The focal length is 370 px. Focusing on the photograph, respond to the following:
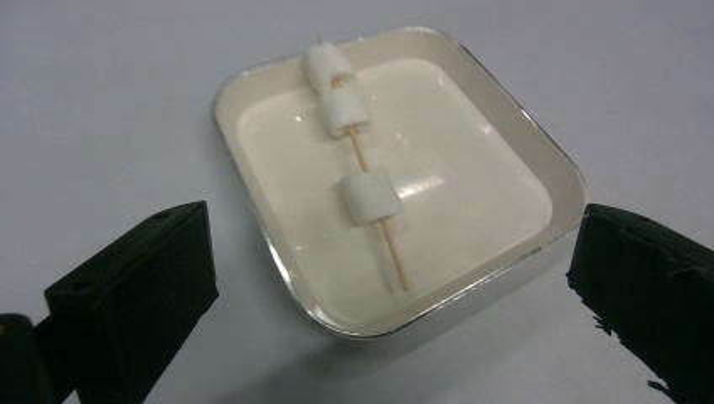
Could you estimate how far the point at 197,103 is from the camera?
20.1cm

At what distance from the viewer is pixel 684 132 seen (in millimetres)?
229

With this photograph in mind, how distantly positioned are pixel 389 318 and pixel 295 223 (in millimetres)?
60

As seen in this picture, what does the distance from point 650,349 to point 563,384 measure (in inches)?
3.90

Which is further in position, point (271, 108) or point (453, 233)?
point (271, 108)

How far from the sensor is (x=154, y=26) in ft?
0.746

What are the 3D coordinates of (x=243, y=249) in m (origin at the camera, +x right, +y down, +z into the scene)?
(-0.050, 0.022, 0.163)

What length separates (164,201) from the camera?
171 mm

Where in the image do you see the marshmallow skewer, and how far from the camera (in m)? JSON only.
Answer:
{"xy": [371, 180], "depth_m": 0.166}

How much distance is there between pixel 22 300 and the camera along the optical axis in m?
0.144

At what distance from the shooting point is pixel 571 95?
9.25 inches

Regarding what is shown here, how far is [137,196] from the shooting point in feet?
0.560

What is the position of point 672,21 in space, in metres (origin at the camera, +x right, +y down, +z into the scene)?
(0.253, -0.144, 0.289)

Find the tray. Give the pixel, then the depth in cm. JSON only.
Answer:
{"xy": [553, 180], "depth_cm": 18.8}

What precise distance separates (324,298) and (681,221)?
0.643 ft

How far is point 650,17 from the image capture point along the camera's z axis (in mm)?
289

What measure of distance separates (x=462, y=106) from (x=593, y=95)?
0.314 ft

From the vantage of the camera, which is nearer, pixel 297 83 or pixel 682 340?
pixel 682 340

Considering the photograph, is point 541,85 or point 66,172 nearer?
point 66,172
